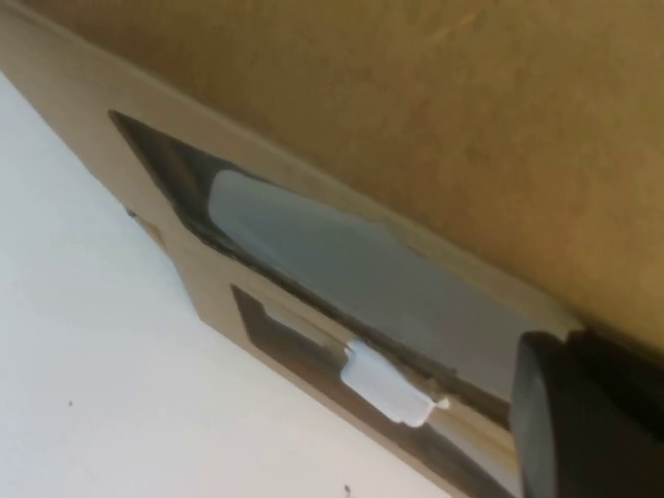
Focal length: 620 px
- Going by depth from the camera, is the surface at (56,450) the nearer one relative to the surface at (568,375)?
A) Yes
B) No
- B) No
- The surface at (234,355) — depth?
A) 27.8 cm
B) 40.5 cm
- B) 40.5 cm
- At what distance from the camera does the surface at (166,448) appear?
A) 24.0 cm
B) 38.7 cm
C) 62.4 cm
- B) 38.7 cm
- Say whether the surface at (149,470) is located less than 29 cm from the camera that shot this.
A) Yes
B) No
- B) No
